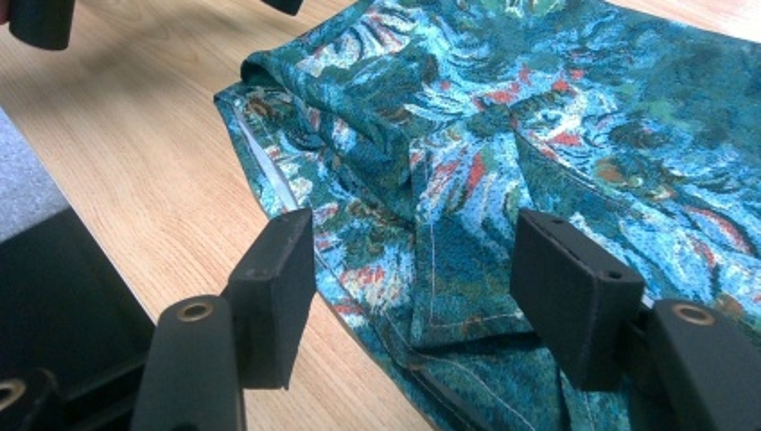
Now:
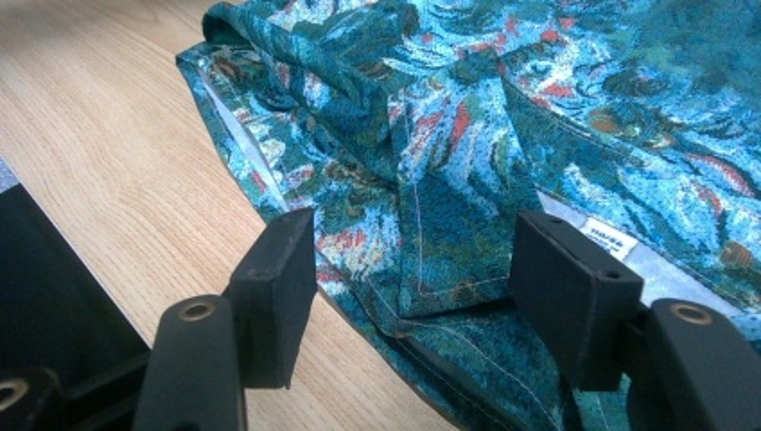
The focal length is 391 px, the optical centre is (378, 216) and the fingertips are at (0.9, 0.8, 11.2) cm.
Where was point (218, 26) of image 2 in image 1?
[254, 69]
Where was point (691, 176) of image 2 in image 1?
[687, 230]
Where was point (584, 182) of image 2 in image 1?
[587, 230]
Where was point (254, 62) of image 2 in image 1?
[285, 102]
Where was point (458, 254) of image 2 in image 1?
[469, 291]
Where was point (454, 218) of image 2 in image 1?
[467, 258]
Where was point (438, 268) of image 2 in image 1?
[449, 303]
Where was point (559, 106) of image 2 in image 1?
[567, 155]
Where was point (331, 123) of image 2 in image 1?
[356, 165]
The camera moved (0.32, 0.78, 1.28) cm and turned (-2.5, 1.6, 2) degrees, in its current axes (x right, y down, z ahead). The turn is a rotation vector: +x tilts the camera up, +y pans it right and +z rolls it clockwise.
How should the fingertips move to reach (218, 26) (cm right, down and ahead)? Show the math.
Match in image 1: (254, 69)
Lens distortion: small, but the shift is too small to rely on once the turn is undone
Depth by eye ≈ 18.2 cm
Right of the camera ≈ -7.6 cm
Down from the camera ≈ -9.0 cm
From the fingertips = (right, down, depth) - fingertips = (-7.6, -9.0, 18.2) - (0.9, 0.8, 11.2) = (-8.5, -9.8, 7.0) cm
If I closed now, would that point be between the fingertips? no
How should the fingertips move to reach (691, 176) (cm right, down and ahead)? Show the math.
Match in image 1: (687, 230)
Lens distortion: small
Corrected for the turn = (687, 230) rotated by (2.5, -1.6, -2) degrees = (670, 202)
Disparity in y = 202 - 176 = 26 px
Pixels from centre = 202 - 216 = -14 px
Depth = (focal length · move down - pixels from centre · move ahead) / disparity = (391 · 0.78 - (-14) · 1.28) / 26 = (304.98 - (-17.92)) / 26 = 322.9 / 26 = 12.4 cm
Right of the camera ≈ 10.1 cm
Down from the camera ≈ -1.3 cm
From the fingertips = (right, down, depth) - fingertips = (10.1, -1.3, 12.4) - (0.9, 0.8, 11.2) = (9.2, -2.1, 1.2) cm
If I closed now, would that point be between the fingertips? no
